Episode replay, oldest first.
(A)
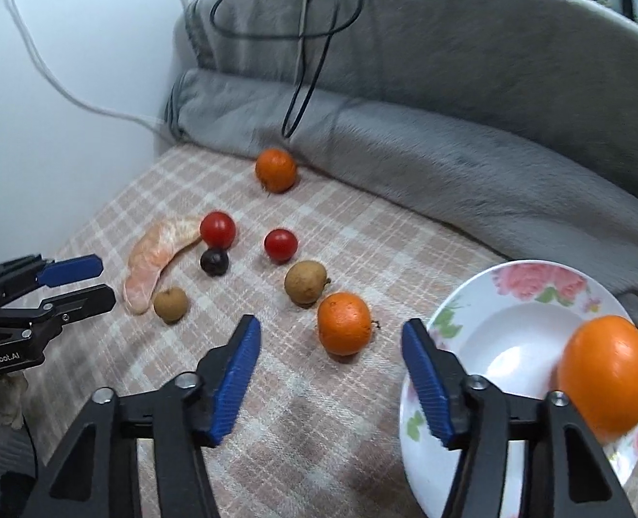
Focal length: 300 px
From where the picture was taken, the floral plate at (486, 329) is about 15.6 centimetres away.
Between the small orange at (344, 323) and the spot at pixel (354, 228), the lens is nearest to the small orange at (344, 323).
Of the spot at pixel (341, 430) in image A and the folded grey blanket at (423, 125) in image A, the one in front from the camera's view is the spot at pixel (341, 430) in image A.
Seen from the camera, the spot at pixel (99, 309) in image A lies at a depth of 15.3 centimetres.
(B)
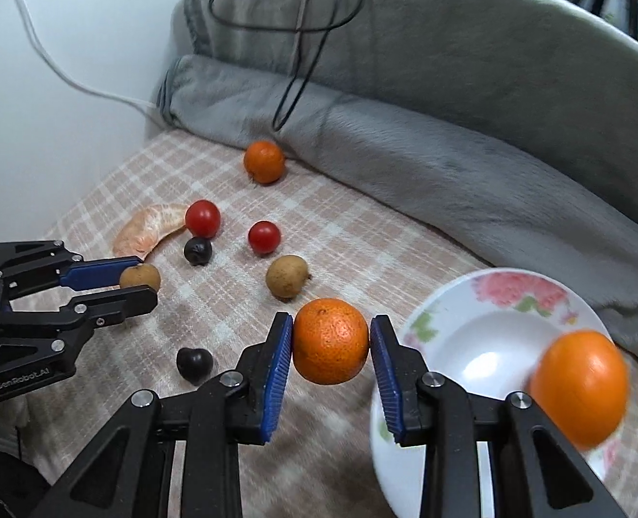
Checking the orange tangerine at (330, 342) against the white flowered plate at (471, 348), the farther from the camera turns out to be the white flowered plate.
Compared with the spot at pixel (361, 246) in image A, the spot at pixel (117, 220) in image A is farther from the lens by 7.4 centimetres.
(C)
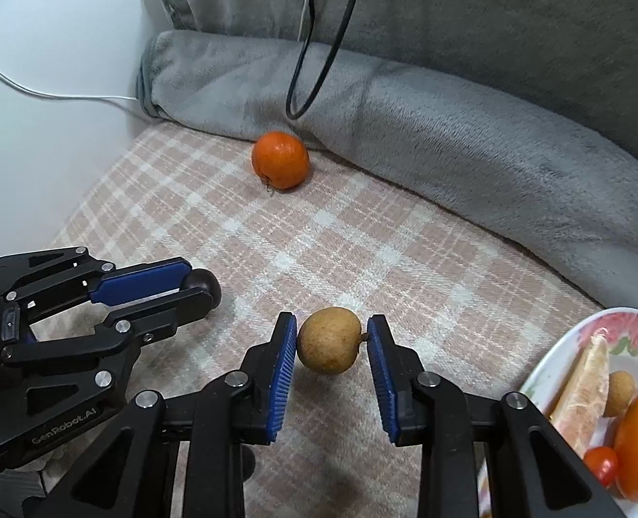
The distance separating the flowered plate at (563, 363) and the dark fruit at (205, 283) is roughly 18.5 centimetres.
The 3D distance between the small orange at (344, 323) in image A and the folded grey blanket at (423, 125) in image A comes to 15.9 centimetres.
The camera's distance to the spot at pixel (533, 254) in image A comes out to 17.9 centimetres.
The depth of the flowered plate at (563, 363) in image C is 10.0 centimetres.
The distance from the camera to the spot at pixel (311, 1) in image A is 19.7 centimetres.
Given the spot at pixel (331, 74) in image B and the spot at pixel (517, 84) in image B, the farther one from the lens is the spot at pixel (331, 74) in image B.
